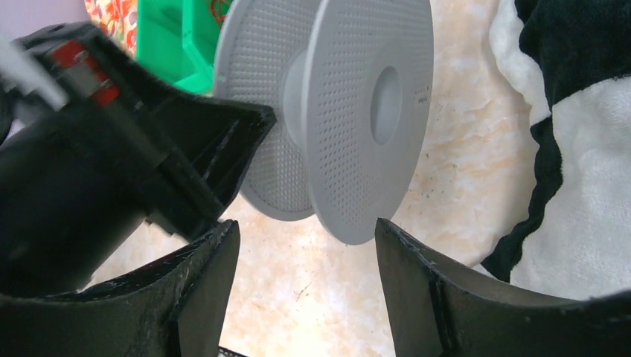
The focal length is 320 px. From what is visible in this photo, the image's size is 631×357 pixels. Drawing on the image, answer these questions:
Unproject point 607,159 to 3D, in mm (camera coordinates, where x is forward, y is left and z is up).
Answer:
(161, -147, 11)

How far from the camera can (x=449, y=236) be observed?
12.40 inches

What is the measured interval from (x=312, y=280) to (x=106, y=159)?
31.0 cm

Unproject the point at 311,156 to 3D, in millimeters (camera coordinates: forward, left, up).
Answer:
(156, 2, 12)

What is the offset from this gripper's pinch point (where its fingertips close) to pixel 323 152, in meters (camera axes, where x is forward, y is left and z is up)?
(0.014, -0.008, 0.035)

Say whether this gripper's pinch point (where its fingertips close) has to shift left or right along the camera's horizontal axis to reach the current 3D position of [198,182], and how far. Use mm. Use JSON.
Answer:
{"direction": "left", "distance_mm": 49}

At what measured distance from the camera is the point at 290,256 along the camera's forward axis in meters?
0.40

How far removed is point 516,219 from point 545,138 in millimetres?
79

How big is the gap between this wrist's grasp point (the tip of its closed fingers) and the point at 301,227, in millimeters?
255

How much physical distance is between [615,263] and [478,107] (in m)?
0.21

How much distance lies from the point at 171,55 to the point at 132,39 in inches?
4.07

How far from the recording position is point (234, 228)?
135 mm

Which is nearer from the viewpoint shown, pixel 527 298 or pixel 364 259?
pixel 527 298

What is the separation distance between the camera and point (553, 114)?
0.22m

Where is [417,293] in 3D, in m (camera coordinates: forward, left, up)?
(0.092, -0.029, -0.032)

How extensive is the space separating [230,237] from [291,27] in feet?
0.51

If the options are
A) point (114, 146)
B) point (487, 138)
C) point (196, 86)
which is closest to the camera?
point (114, 146)

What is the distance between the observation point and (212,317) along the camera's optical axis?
0.11 meters

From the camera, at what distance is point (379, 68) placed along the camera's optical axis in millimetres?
195

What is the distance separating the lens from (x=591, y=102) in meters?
0.17

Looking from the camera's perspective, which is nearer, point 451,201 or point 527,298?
point 527,298

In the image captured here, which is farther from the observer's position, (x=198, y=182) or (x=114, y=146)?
(x=198, y=182)

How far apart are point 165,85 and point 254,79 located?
75mm

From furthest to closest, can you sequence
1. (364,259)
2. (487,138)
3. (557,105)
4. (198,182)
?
1. (364,259)
2. (487,138)
3. (557,105)
4. (198,182)

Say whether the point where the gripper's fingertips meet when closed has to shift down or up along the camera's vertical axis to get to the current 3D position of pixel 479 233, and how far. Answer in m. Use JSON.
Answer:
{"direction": "down", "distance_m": 0.029}

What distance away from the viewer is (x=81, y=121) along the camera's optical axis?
0.10 metres

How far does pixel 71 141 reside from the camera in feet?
0.35
